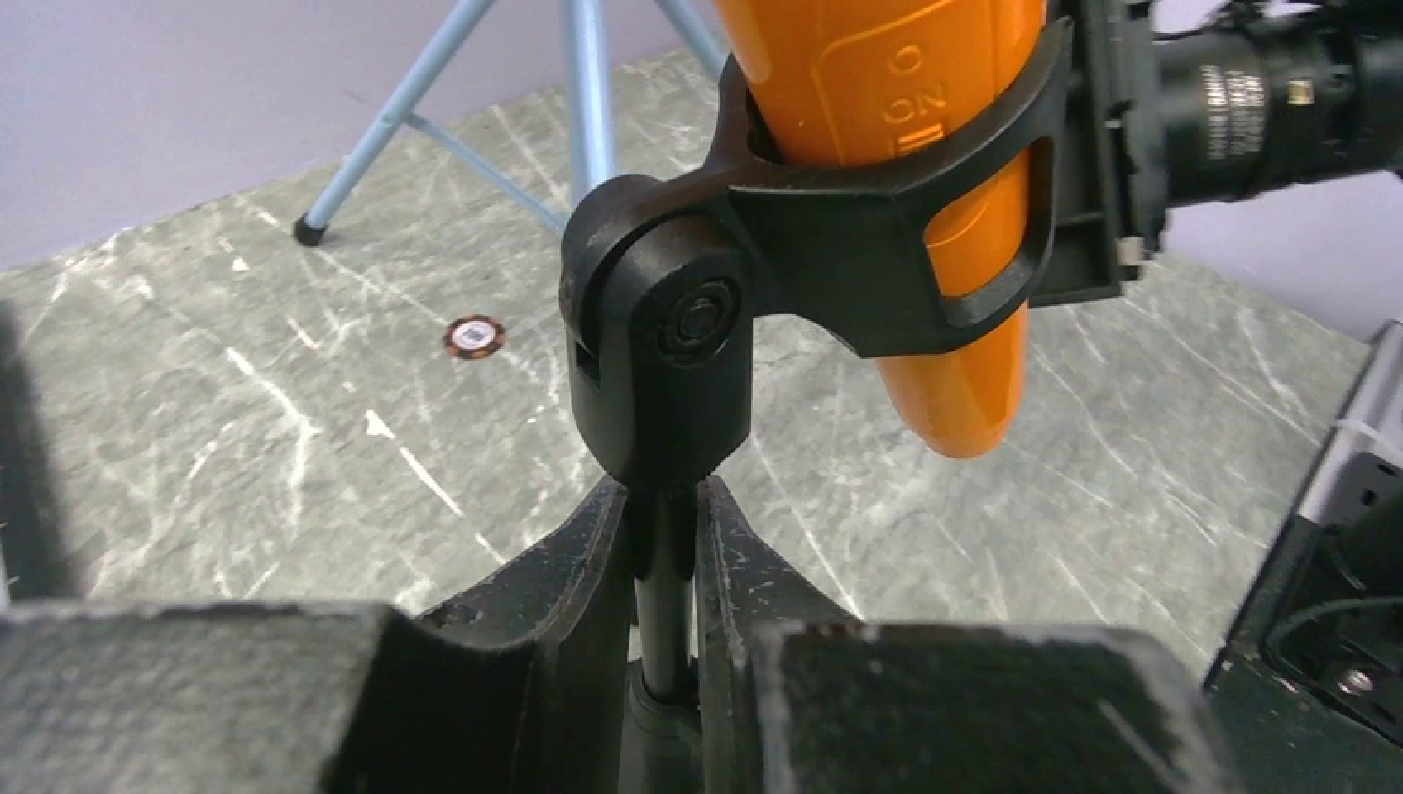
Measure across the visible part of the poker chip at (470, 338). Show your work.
Physical span ~ 4.0 cm
Endpoints: (444, 338), (505, 338)
Span in pixels = 505 - 444 = 61 px
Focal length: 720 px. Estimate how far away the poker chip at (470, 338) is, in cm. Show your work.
Depth = focal length * physical span / span in pixels = 720 * 4.0 / 61 = 47.2 cm
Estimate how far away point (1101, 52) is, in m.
0.20
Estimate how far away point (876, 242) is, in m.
0.10
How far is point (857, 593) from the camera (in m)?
0.38
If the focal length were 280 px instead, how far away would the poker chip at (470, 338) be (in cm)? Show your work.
Depth = focal length * physical span / span in pixels = 280 * 4.0 / 61 = 18.4 cm
